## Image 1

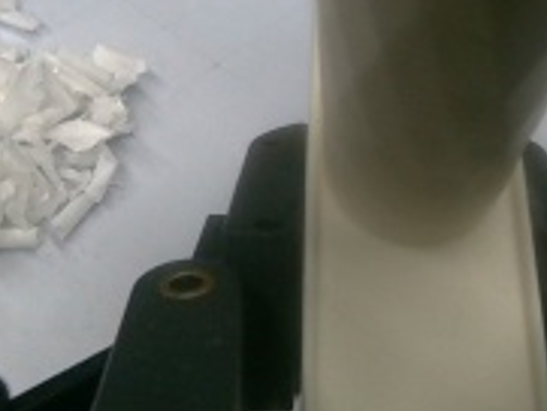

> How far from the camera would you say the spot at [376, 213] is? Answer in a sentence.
The range from the camera to the spot at [376, 213] is 8.4 cm.
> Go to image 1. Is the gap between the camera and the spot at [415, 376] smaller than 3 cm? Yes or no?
no
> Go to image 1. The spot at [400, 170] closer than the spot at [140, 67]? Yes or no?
yes
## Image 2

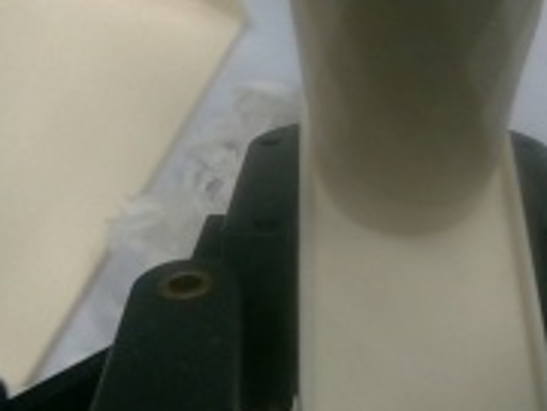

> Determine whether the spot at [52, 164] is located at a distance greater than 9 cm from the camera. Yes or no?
yes
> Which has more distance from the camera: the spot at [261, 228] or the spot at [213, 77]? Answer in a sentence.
Between the spot at [213, 77] and the spot at [261, 228], the object deeper in the scene is the spot at [213, 77].
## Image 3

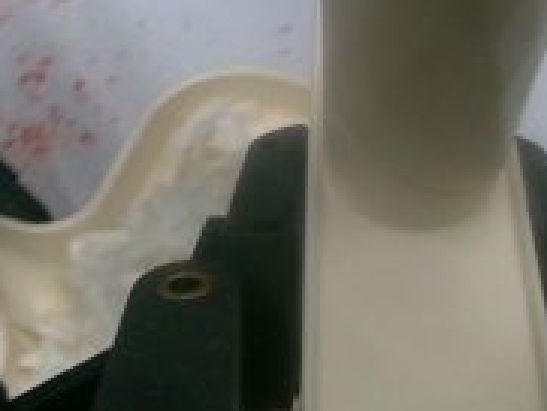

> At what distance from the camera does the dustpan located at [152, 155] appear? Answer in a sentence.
The dustpan located at [152, 155] is at a depth of 19.8 cm.
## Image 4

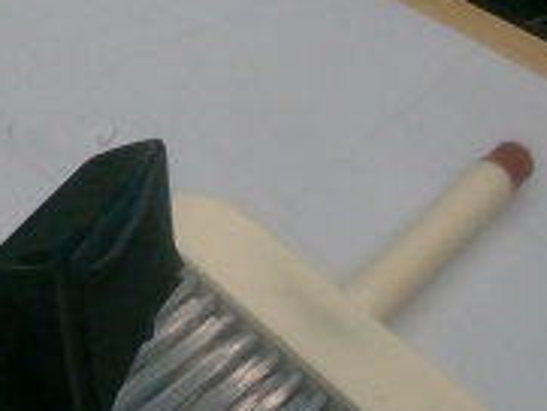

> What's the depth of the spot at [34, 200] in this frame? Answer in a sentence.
The spot at [34, 200] appears at a camera distance of 26.1 cm.
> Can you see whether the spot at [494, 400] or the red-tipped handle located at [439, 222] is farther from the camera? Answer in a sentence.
Of the spot at [494, 400] and the red-tipped handle located at [439, 222], the one farther from the camera is the red-tipped handle located at [439, 222].
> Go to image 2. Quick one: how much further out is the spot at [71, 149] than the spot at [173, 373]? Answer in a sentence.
The camera's distance to the spot at [71, 149] is greater than its distance to the spot at [173, 373] by 11.1 cm.
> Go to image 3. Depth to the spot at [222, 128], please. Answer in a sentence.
The estimated depth of the spot at [222, 128] from the camera is 20.0 cm.
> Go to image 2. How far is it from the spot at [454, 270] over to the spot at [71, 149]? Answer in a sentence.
Measured point to point, the spot at [454, 270] and the spot at [71, 149] are 12.2 cm apart.
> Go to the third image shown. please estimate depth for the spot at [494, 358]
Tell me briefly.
The spot at [494, 358] is at a depth of 7.2 cm.
